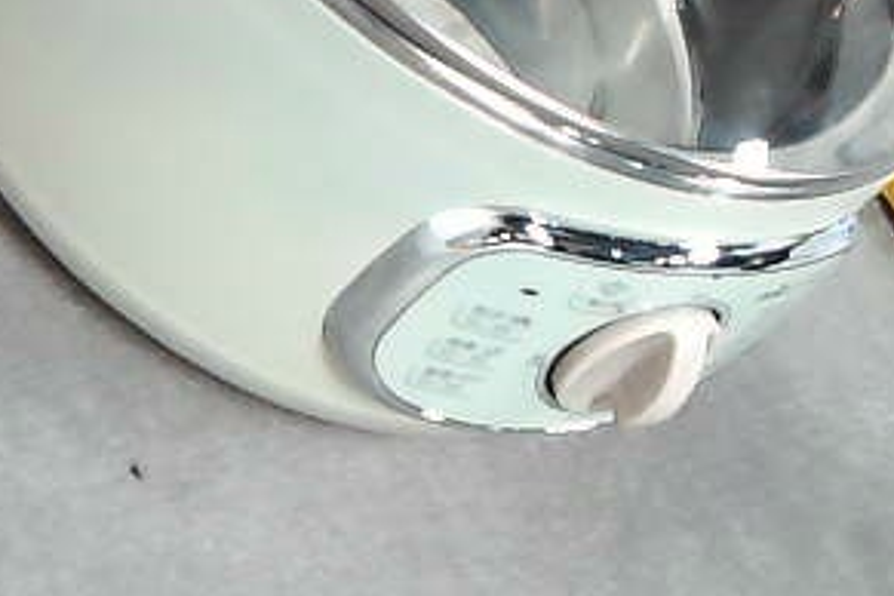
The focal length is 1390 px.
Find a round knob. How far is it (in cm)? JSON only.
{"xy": [637, 370], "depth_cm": 30.4}
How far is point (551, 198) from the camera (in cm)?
26.1
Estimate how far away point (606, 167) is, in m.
0.256
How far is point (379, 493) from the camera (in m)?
0.369
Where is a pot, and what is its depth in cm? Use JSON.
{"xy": [453, 56], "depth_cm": 24.4}
